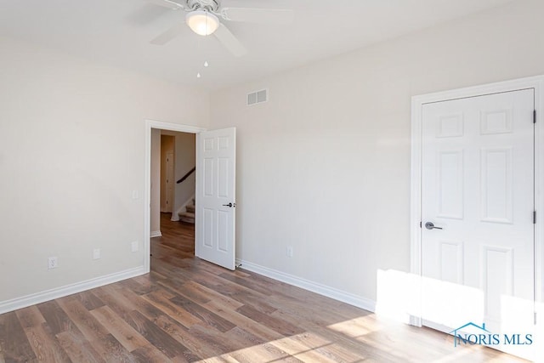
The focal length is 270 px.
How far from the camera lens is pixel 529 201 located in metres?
2.07

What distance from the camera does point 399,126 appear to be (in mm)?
2686

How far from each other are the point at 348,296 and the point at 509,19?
9.35 feet

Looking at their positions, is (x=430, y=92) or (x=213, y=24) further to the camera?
(x=430, y=92)

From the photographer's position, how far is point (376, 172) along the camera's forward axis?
9.27 feet

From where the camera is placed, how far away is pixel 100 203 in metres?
3.46

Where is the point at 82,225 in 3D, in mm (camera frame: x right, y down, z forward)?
(-2281, 533, 3312)

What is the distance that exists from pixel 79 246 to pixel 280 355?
8.87 feet

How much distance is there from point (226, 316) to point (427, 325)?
1883mm

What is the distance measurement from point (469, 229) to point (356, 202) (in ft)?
3.32

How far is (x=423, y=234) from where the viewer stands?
2.54 metres

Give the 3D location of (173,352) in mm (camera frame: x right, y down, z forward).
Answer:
(-769, 1338, 2150)

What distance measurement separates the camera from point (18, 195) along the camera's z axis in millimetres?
2844

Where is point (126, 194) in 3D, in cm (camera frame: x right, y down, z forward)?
(-196, 17, 370)

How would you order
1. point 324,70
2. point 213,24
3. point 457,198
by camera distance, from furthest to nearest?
point 324,70 → point 457,198 → point 213,24

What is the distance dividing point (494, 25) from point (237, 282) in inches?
144

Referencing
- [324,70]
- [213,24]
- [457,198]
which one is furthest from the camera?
[324,70]

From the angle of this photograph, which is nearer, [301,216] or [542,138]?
[542,138]

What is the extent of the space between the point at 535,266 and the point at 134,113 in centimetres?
449

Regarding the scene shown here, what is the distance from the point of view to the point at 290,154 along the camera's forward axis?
3557 mm

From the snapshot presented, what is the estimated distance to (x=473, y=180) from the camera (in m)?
2.30

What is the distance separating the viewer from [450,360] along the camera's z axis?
2.09 m

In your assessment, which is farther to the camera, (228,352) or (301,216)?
(301,216)
